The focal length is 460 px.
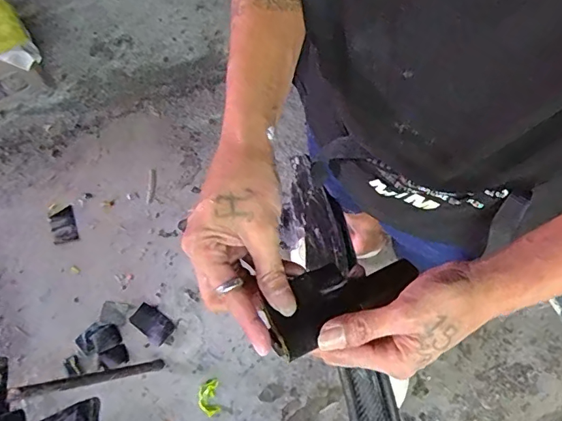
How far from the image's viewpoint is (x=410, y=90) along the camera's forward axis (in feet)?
1.070

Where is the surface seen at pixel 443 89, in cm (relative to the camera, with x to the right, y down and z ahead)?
(10.9, -8.1, 30.0)

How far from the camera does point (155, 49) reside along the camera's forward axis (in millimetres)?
1576

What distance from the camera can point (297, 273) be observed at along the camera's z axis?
36.6cm

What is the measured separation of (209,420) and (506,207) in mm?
1066

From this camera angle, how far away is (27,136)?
1.523 metres

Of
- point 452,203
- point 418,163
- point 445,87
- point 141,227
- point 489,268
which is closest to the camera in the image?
point 445,87

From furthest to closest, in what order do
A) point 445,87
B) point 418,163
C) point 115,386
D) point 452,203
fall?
point 115,386
point 452,203
point 418,163
point 445,87

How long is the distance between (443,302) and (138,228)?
124.7cm

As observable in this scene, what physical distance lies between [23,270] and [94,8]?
89.8cm

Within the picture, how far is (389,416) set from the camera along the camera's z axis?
555mm

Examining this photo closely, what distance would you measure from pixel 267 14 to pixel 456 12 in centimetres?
15.2

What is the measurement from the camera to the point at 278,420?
1.263m

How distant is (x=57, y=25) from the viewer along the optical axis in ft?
5.161

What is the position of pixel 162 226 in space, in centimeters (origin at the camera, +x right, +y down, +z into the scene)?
(-35.2, 4.7, 142.1)

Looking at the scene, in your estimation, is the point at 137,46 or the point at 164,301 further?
the point at 137,46

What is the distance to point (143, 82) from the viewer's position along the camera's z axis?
1559mm

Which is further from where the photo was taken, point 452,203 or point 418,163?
point 452,203

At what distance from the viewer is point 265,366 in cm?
129.3

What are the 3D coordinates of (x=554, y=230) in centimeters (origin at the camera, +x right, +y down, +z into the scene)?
(20.7, 1.5, 33.6)

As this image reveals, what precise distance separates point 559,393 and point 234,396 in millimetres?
914

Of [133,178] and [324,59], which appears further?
[133,178]

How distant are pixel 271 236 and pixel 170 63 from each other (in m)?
1.387
